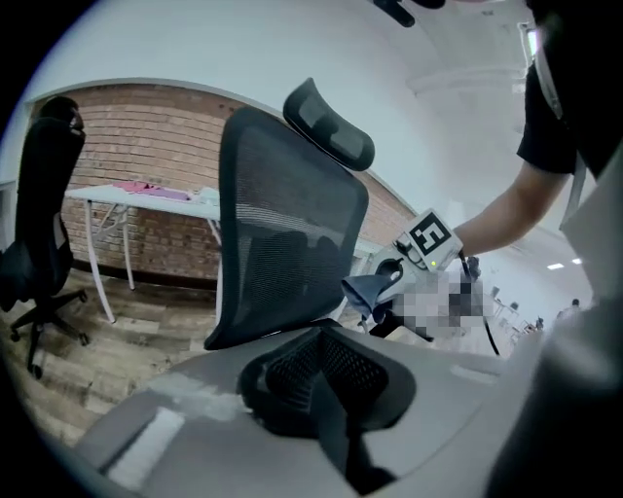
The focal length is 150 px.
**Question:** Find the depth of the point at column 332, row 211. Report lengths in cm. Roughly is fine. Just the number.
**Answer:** 42

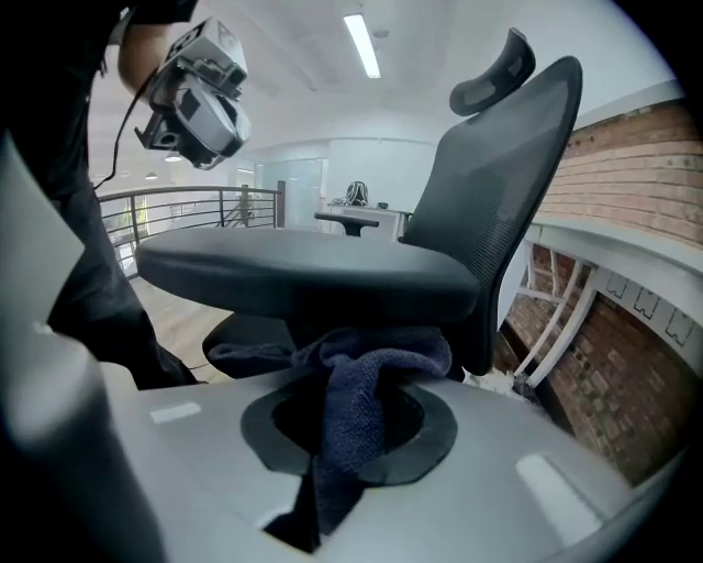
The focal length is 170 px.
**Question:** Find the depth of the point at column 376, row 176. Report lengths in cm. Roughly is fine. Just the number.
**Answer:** 280

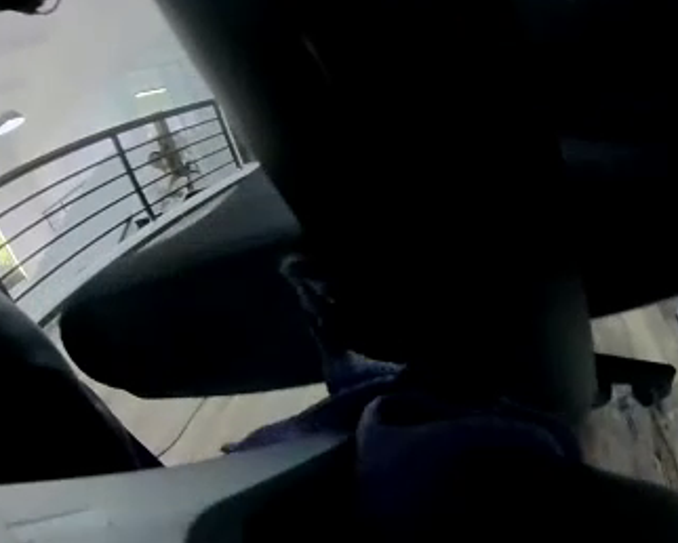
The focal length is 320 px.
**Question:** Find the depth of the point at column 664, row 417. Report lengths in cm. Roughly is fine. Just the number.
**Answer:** 32

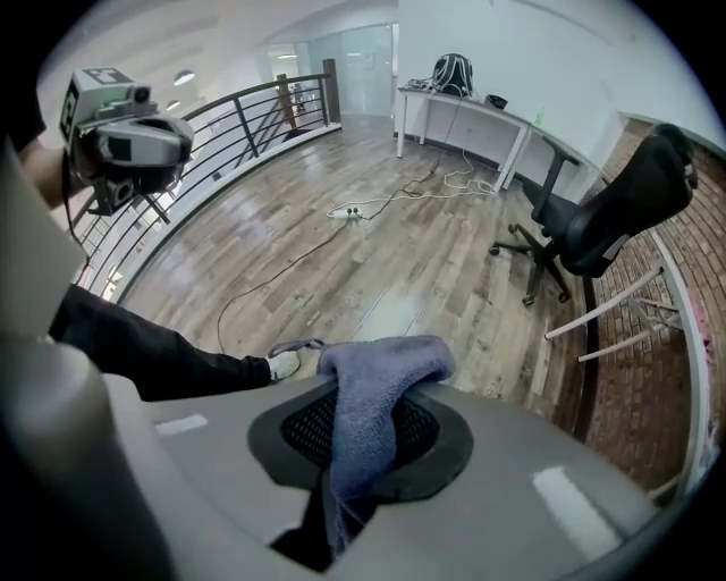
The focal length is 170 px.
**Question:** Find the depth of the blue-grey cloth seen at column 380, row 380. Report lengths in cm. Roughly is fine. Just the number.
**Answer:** 8

